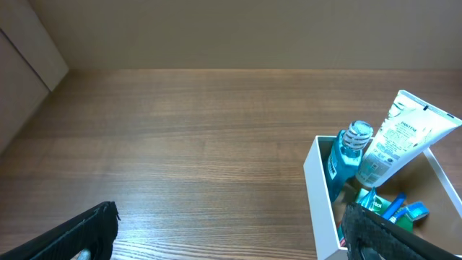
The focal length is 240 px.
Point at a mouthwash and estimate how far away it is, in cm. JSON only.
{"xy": [342, 165], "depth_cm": 34.8}
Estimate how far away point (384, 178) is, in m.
0.398
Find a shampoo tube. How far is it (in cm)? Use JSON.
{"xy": [417, 123], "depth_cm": 31.9}
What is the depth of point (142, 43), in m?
0.648
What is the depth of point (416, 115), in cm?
31.5
